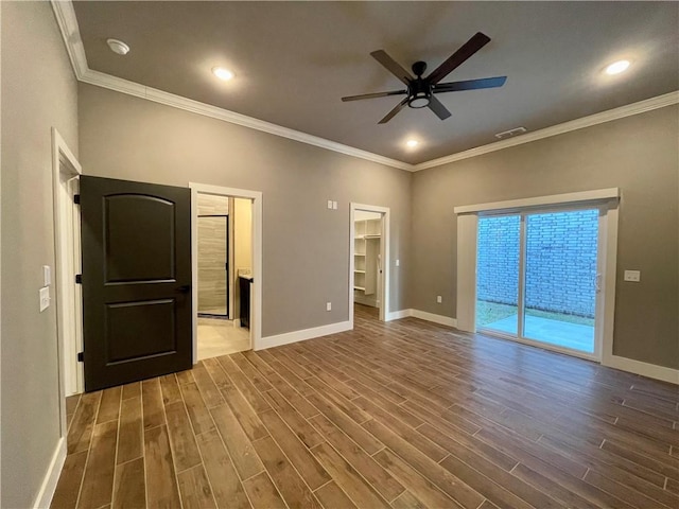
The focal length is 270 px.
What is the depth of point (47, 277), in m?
1.621
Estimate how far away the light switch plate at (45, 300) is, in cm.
156.9
